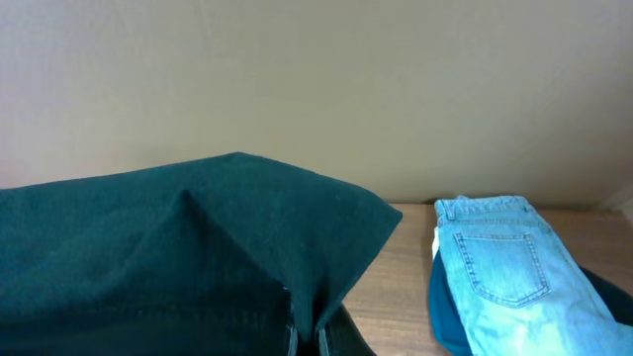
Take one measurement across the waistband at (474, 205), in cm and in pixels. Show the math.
Real span ≈ 17.7 cm
Opposite edges: (437, 209), (526, 200)
Span in the image = √((526 − 437)² + (209 − 200)²) = 89 px
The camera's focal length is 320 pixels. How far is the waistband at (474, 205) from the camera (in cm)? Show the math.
Distance from the camera = focal length × real span ÷ span in the image = 320 × 17.7 ÷ 89 = 63.6 cm
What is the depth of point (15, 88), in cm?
47.9
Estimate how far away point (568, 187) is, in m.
0.614
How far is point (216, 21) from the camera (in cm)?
38.3
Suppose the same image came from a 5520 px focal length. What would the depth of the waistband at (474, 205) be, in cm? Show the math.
Distance from the camera = focal length × real span ÷ span in the image = 5520 × 17.7 ÷ 89 = 1097.8 cm
